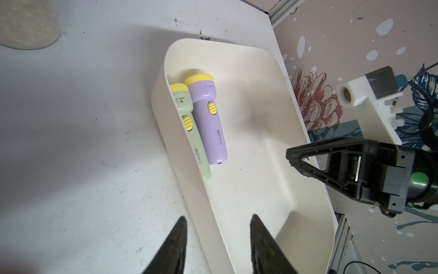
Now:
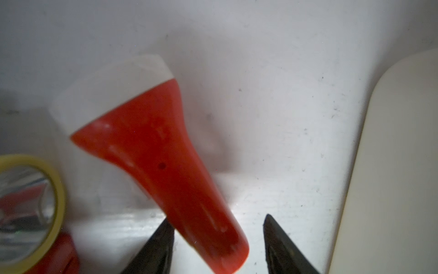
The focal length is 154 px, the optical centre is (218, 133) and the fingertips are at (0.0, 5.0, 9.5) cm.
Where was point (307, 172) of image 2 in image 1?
[129, 190]
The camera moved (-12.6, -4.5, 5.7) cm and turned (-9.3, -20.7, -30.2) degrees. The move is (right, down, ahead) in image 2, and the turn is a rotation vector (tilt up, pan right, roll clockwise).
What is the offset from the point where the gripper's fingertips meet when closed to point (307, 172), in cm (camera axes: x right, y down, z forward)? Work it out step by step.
Match in image 1: (129, 190)
Lens distortion: small
Without the rotation = (129, 190) rotated by (9.3, 20.7, 30.2) degrees = (184, 127)
Disparity in x = 184 - 307 = -123 px
Pixels from centre = 184 - 218 = -34 px
Depth = (focal length · move right - pixels from centre · move ahead) / disparity = (154 · (-12.6) - (-34) · 5.7) / (-123) = (-1940.4 - (-193.8)) / (-123) = -1746.6 / (-123) = 14.2 cm
Right of the camera ≈ 8.3 cm
Down from the camera ≈ 3.3 cm
Offset = (right, down, depth) - fingertips = (8.3, 3.3, 14.2) - (0.0, 5.0, 9.5) = (8.3, -1.7, 4.7) cm
Would the fingertips close on that exact spot? no
